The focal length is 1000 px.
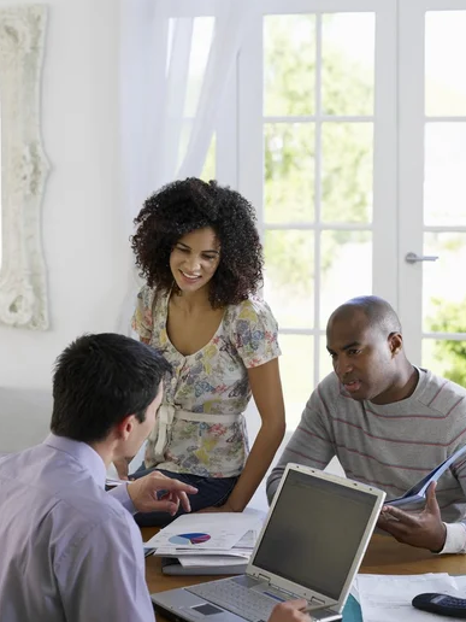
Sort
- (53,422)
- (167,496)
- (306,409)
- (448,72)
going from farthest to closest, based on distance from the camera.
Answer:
(448,72) → (306,409) → (167,496) → (53,422)

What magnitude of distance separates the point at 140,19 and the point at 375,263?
1.30 m

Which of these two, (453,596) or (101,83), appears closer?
(453,596)

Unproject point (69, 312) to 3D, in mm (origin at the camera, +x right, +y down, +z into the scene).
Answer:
(-673, 8, 4122)

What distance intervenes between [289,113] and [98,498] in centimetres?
275

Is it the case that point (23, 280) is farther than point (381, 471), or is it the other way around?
point (23, 280)

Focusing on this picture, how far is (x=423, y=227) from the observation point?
3.82 meters

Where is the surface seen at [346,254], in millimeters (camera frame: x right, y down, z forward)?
(441, -218, 3908)

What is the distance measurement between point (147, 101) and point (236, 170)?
1.43ft

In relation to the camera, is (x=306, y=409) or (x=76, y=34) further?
(x=76, y=34)

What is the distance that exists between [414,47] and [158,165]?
3.49 feet

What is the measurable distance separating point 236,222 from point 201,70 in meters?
1.38

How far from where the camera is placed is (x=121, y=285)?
13.3 feet

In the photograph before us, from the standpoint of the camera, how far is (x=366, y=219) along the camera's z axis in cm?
389

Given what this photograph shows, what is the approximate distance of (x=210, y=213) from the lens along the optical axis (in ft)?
8.66

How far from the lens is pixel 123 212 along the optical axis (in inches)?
155

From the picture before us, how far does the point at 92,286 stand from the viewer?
161 inches

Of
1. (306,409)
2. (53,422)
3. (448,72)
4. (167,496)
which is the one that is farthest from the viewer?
(448,72)

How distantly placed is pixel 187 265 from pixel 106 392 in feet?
3.66

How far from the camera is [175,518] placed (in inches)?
86.5

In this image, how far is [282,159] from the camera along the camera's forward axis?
155 inches

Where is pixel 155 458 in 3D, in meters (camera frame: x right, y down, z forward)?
(-0.20, 0.39, 2.64)

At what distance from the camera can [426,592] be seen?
1.72 meters
